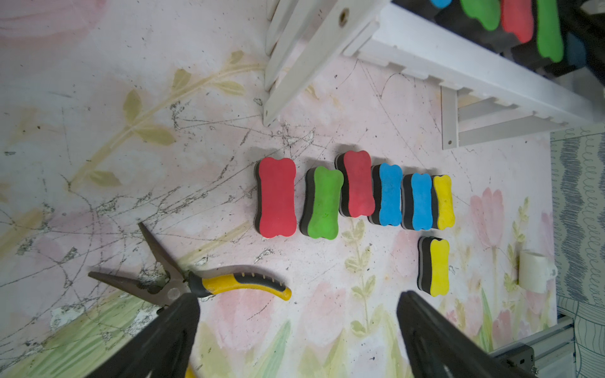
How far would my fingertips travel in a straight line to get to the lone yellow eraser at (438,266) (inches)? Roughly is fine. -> 11 in
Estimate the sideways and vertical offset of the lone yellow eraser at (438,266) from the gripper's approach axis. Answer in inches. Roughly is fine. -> 8 in right, then 5 in down
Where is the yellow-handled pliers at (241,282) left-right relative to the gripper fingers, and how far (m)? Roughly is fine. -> 0.05 m left
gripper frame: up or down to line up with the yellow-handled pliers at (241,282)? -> down
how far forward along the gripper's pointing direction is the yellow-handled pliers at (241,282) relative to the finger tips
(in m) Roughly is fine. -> 0.07 m
